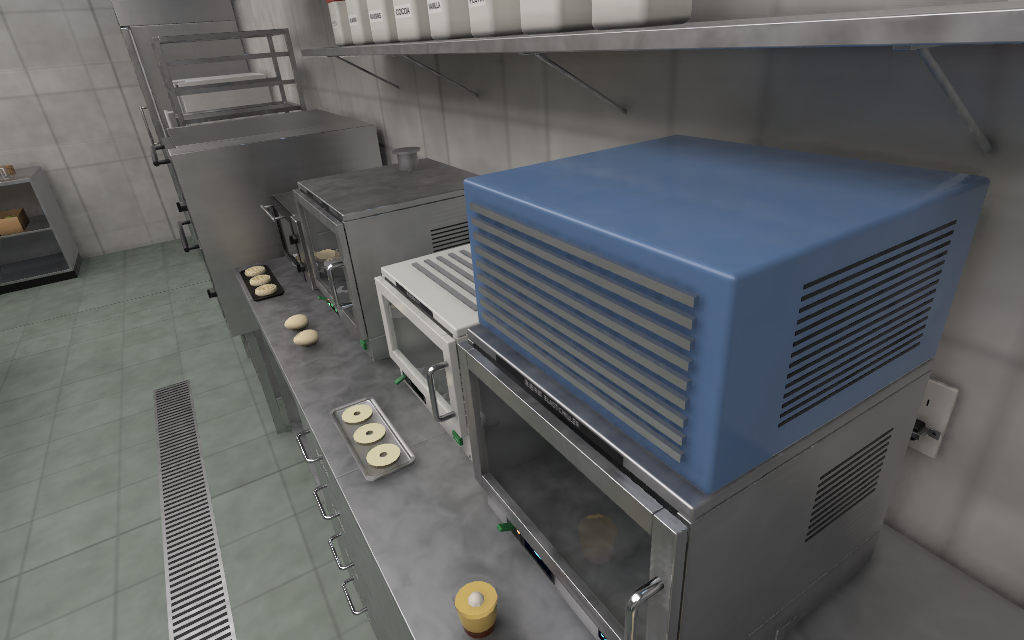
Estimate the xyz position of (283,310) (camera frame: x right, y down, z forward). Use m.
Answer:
(-0.736, -0.031, 1.816)

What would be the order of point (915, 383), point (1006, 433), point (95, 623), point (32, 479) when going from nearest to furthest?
point (915, 383)
point (1006, 433)
point (95, 623)
point (32, 479)

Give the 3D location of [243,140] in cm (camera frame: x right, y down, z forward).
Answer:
(-104.9, -70.1, 220.1)

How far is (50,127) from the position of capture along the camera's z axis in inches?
188.65

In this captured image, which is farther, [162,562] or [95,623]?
[162,562]

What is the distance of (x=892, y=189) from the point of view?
1.874 ft

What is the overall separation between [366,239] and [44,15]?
16.992 ft

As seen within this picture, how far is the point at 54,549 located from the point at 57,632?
16.91 inches

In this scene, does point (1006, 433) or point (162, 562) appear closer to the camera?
point (1006, 433)

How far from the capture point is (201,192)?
6.918 ft

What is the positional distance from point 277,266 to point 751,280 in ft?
6.818

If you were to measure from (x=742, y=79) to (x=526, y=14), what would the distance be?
384 millimetres

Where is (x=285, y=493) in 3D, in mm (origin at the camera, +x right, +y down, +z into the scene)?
(-922, 706, 2295)

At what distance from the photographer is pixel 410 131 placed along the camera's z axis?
84.20 inches

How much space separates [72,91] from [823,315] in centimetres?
617.5

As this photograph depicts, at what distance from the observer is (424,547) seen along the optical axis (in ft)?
3.065

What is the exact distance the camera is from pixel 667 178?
0.673 meters

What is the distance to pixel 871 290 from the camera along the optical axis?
0.533 m

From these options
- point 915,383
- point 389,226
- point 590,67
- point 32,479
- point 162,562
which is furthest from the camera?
point 32,479

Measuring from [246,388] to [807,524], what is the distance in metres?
2.960

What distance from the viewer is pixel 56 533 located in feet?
7.179

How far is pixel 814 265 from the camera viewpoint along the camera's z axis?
463 millimetres

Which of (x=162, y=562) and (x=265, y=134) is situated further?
(x=265, y=134)
